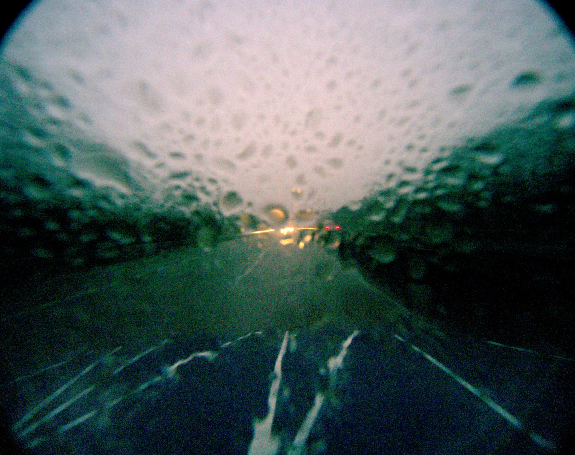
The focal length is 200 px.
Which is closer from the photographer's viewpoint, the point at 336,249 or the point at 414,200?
the point at 336,249

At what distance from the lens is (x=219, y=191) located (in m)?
67.6

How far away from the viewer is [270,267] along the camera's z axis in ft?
24.5

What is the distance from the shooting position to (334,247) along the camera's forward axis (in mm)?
14023

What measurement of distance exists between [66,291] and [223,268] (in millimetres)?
4655

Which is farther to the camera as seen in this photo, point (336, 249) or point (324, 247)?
point (324, 247)

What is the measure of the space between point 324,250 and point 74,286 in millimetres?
12400

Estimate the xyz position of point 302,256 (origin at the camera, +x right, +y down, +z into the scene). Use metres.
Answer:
(0.74, 1.38, 10.63)

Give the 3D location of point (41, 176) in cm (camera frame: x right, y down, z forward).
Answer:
(-2700, -580, 2204)

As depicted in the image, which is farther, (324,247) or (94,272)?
(324,247)

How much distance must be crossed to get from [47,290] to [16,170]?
30.4m

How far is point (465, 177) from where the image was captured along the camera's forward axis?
4307 centimetres

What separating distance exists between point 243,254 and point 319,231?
16.1 m

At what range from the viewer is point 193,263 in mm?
10286

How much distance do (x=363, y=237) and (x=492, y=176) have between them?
41.9 meters

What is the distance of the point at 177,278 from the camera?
24.0 feet

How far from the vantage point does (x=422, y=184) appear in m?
50.4

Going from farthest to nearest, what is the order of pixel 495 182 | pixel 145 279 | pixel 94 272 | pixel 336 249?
pixel 495 182 > pixel 336 249 > pixel 94 272 > pixel 145 279

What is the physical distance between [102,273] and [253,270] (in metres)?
6.52

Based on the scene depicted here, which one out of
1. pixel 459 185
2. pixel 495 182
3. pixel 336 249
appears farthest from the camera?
pixel 459 185

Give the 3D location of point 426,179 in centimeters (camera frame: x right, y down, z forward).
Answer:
(3187, -1149, 4663)

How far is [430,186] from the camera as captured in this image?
147 feet

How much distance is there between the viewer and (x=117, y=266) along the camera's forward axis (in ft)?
33.7
